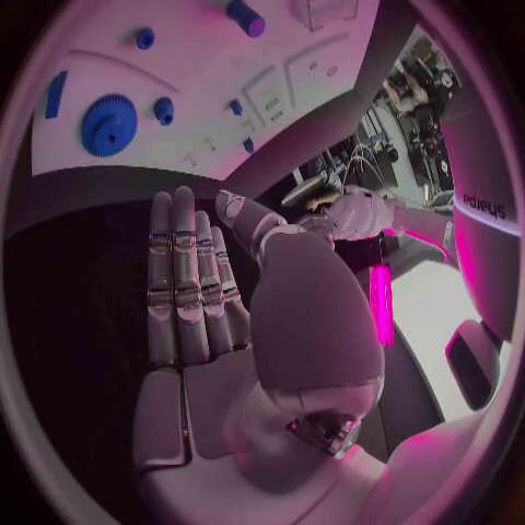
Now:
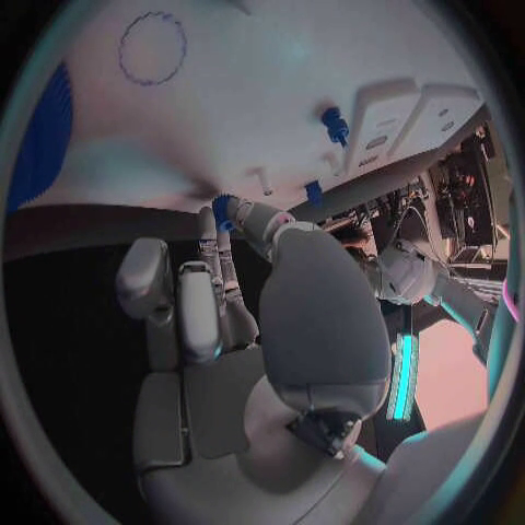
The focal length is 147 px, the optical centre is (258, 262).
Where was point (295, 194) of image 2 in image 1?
[238, 150]
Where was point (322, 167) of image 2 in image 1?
[246, 129]
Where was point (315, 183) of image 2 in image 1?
[249, 139]
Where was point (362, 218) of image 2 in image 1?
[330, 173]
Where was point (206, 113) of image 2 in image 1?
[179, 121]
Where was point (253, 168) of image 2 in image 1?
[204, 139]
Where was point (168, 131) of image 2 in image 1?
[166, 130]
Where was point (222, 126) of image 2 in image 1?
[186, 124]
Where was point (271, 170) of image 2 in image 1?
[214, 138]
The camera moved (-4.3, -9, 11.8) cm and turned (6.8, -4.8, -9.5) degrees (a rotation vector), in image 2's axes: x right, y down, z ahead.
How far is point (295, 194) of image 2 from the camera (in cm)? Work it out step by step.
Same point in image 1: (238, 150)
Lens distortion: too large to triangulate
Depth ≈ 20.6 cm
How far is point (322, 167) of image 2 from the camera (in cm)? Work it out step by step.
Same point in image 1: (246, 129)
Lens distortion: too large to triangulate
Depth ≈ 14.9 cm
